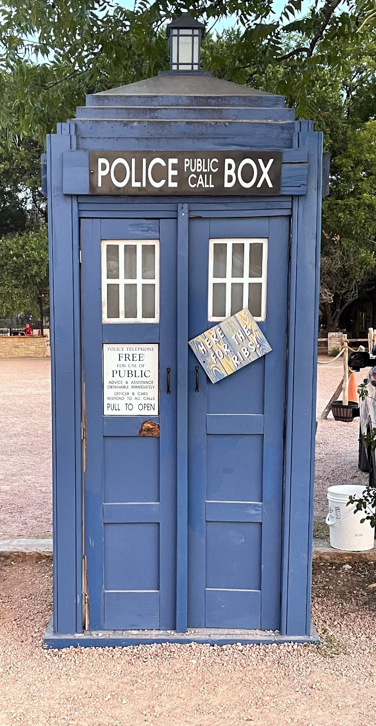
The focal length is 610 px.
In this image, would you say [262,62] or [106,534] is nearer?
[106,534]

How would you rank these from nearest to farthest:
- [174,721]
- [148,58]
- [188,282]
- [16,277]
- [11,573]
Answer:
[174,721]
[188,282]
[11,573]
[148,58]
[16,277]

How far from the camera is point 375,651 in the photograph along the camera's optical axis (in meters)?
3.33

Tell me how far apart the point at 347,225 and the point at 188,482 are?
64.3ft

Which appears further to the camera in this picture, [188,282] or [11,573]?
[11,573]

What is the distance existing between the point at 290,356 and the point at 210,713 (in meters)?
1.76

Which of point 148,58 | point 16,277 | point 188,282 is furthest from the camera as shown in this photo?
point 16,277

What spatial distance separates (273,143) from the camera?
3.15m

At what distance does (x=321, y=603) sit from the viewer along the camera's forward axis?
3924 mm

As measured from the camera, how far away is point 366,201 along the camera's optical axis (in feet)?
68.4

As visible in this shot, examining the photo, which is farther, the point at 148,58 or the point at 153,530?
the point at 148,58

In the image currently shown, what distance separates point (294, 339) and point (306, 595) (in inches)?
55.3

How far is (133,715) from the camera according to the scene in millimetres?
2746

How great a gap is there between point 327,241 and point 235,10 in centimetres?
1908

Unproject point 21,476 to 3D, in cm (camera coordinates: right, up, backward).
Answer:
(-209, -142, -759)

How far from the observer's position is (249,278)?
324cm

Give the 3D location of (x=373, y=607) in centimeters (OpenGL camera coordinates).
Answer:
(118, -156, -387)

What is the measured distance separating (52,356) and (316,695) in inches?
83.9

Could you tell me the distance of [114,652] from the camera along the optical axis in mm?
3238

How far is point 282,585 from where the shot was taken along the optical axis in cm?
330

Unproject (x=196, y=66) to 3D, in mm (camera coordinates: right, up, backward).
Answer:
(48, 1698, -3471)

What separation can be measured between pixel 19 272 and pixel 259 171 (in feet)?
74.4

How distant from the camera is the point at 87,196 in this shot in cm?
315
